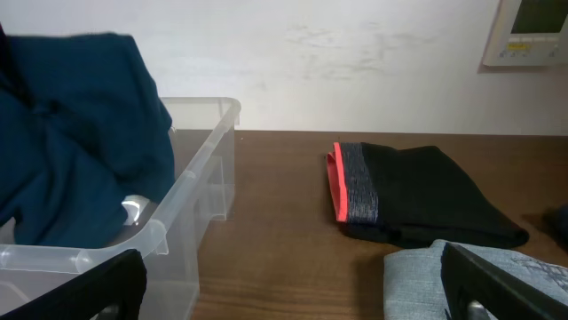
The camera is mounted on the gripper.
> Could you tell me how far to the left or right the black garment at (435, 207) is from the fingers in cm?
Right by 18.8 centimeters
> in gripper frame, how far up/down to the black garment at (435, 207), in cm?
Down by 13.0 centimeters
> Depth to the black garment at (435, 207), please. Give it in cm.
About 35.3 centimeters
